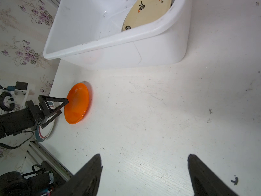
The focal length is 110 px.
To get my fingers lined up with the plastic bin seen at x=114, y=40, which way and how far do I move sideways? That's 0.048 m to the left.
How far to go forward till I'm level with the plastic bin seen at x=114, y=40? It's 0.136 m.
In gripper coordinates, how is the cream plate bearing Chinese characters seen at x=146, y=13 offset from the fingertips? To get to the cream plate bearing Chinese characters seen at x=146, y=13: 0.007 m to the right, 0.146 m up and 0.307 m forward.
